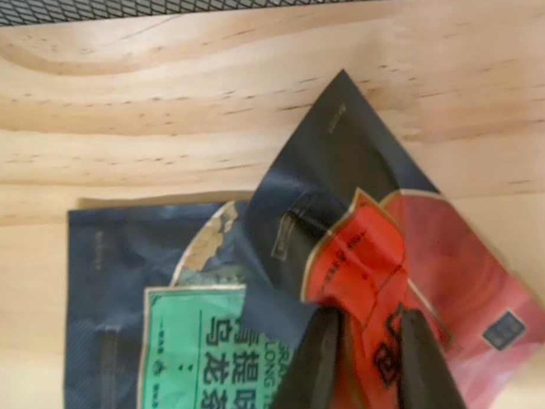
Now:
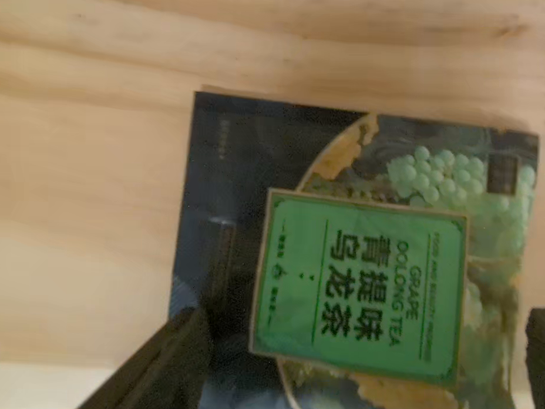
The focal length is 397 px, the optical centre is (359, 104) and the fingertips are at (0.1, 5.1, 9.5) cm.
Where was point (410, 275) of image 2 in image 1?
[279, 349]
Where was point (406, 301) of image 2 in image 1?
[277, 375]
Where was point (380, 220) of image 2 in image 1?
[248, 300]
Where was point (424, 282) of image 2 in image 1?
[292, 354]
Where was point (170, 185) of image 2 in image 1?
[58, 301]
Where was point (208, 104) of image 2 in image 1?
[81, 220]
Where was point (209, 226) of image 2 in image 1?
[94, 334]
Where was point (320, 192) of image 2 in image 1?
[192, 284]
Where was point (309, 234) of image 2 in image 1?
[185, 325]
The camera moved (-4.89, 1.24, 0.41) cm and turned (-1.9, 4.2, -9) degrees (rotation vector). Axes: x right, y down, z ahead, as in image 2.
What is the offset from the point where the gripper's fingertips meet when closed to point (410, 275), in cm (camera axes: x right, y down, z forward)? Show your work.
In image 1: (279, 349)
Lens distortion: small
With the camera's turn undone = (279, 349) rotated by (1.9, -4.2, 9) degrees = (213, 318)
Parallax in x = 213 - 410 = -197 px
Pixels from centre = 213 - 359 = -146 px
Depth = (focal length * move right - pixels from centre * move ahead) / parallax = (397 * (-4.89) - (-146) * 0.41) / (-197) = (-1941.33 - (-59.86)) / (-197) = -1881.47 / (-197) = 9.6 cm
Right of the camera: about 1.2 cm
Down from the camera: about 3.9 cm
From the fingertips = (right, down, depth) - fingertips = (1.2, 3.9, 9.6) - (0.1, 5.1, 9.5) = (1.1, -1.2, 0.1) cm
Between the fingers? maybe
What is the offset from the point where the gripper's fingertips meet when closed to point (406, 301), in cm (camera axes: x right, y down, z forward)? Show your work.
In image 1: (277, 375)
Lens distortion: small
With the camera's turn undone = (277, 375) rotated by (1.9, -4.2, 9) degrees = (208, 343)
Parallax in x = 208 - 406 = -198 px
Pixels from centre = 208 - 359 = -151 px
Depth = (focal length * move right - pixels from centre * move ahead) / parallax = (397 * (-4.89) - (-151) * 0.41) / (-198) = (-1941.33 - (-61.91)) / (-198) = -1879.42 / (-198) = 9.5 cm
Right of the camera: about 1.1 cm
Down from the camera: about 4.4 cm
From the fingertips = (right, down, depth) - fingertips = (1.1, 4.4, 9.5) - (0.1, 5.1, 9.5) = (1.0, -0.7, 0.0) cm
Between the fingers? yes
